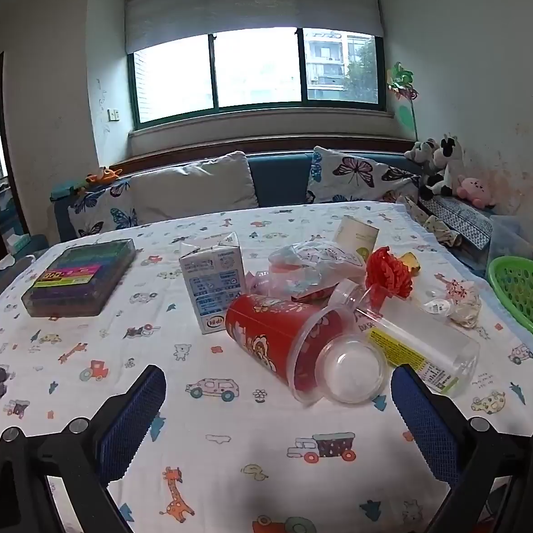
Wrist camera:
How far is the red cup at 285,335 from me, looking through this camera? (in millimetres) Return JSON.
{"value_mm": 220}
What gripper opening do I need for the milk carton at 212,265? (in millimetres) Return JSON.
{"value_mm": 62}
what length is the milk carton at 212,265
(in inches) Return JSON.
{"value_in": 4.1}
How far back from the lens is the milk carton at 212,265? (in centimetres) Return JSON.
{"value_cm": 27.6}
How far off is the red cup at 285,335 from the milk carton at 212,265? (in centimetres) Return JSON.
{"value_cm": 10.9}
